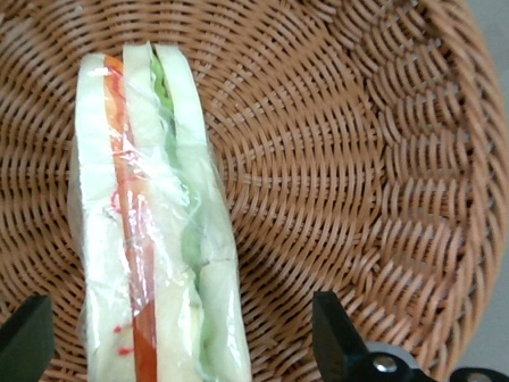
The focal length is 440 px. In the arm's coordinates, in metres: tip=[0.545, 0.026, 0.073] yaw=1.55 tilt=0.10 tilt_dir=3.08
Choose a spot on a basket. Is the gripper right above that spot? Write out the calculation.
Basket: pixel (357, 86)
Where the gripper would land: (179, 279)
Gap right in the image ≈ 0.086 m
Gap up in the image ≈ 0.074 m
Image right, in the arm's axes = (cos(yaw), sin(yaw)) = (cos(1.55), sin(1.55)) = (0.021, 1.000)
Image up, in the arm's axes = (-sin(yaw), cos(yaw)) = (-1.000, 0.021)
Move = gap right × image right + gap up × image up = 0.086 × (0.021, 1.000) + 0.074 × (-1.000, 0.021) = (-0.072, 0.088) m
Goal = tip + move = (0.545, 0.026) + (-0.072, 0.088) = (0.473, 0.114) m
Distance to move = √((-0.072)² + 0.088²) = 0.114 m
Lined up (within 0.02 m)? 0.114 ≥ 0.02, so no
